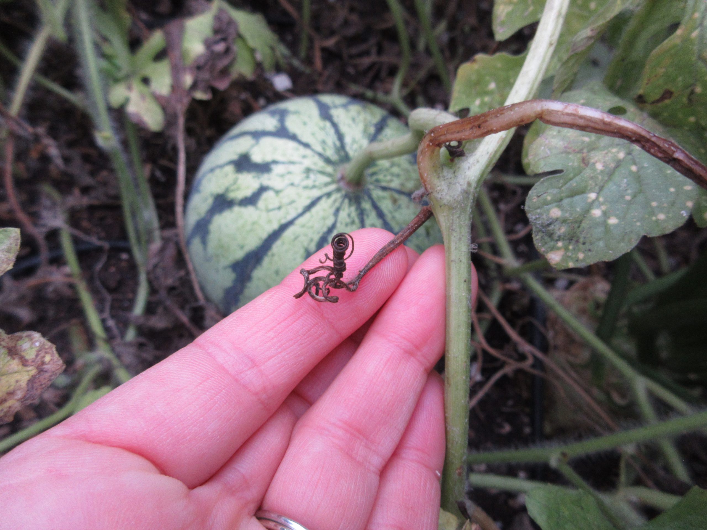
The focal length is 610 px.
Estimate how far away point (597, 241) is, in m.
0.241
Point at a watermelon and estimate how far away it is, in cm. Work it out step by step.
Pixel: (293, 192)
Edges: (189, 251), (406, 130)
Span in the image = sqrt((406 - 189)^2 + (251 - 130)^2) = 248 px
Real span ≈ 13.6 cm
Distance from the camera = focal length * real span / span in the image = 610 * 13.6 / 248 = 33.5 cm
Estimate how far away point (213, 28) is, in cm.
37.9
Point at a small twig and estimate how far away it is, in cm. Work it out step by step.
Pixel: (181, 149)
Edges: (172, 22), (202, 304)
Span in the image = sqrt((202 - 172)^2 + (304 - 22)^2) = 284 px
Real span ≈ 17.2 cm
Distance from the camera = focal length * real span / span in the image = 610 * 17.2 / 284 = 36.9 cm
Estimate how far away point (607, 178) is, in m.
0.247
